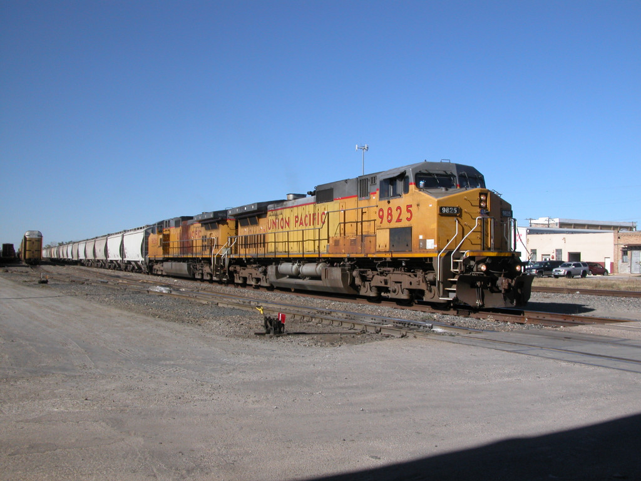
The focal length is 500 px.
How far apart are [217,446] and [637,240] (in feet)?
172

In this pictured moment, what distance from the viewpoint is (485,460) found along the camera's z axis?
3.89 m

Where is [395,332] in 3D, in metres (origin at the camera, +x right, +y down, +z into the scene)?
(1.49, 1.82, 9.91)

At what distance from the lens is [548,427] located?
15.1 feet

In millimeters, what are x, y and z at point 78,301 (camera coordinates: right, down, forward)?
(-7858, 1982, 16328)

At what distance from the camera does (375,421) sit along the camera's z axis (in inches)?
187

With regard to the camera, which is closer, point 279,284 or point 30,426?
point 30,426

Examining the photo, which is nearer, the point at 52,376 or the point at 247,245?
the point at 52,376

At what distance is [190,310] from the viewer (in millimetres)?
14039

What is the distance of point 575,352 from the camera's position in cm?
793

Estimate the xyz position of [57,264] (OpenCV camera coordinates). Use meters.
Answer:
(-35.75, 3.28, 68.44)

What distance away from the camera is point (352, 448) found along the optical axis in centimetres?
410

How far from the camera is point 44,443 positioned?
13.4 ft

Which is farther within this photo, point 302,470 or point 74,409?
point 74,409

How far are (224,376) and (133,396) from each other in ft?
4.24

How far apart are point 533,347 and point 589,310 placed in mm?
8154

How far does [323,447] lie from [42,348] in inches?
245

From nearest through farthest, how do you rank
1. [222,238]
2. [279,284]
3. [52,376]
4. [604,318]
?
[52,376] → [604,318] → [279,284] → [222,238]

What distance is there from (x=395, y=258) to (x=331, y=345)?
5.85 meters

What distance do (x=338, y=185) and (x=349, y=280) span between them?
10.7ft

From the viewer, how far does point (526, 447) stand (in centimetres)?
412

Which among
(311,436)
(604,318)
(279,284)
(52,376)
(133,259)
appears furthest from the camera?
(133,259)

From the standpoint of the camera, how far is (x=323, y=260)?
17.9 m
